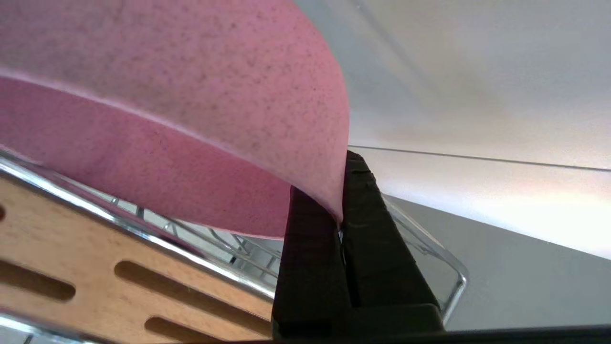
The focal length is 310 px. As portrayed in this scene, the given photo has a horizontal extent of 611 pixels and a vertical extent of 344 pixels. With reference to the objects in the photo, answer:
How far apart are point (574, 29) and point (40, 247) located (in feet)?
0.881

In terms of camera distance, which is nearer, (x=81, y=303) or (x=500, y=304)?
(x=81, y=303)

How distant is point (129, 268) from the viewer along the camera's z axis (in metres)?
0.137

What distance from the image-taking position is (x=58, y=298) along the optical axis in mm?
126

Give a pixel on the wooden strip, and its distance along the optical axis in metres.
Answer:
(119, 267), 0.135 metres

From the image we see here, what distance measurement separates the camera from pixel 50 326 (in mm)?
126

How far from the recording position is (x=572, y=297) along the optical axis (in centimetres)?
19.1

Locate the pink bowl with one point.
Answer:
(191, 95)

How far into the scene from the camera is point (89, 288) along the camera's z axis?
0.427ft

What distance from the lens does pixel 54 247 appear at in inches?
4.84

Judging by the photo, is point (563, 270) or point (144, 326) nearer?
point (144, 326)

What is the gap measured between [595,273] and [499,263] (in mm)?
52

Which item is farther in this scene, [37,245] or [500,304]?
[500,304]

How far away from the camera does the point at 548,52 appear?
0.181 m

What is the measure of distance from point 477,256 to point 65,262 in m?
0.262

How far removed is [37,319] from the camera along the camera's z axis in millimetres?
123

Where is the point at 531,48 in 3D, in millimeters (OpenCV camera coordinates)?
(137, -77, 185)

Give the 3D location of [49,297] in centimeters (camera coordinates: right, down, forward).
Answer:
(-10.2, 4.9, 12.5)

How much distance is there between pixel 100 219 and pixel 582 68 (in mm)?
262
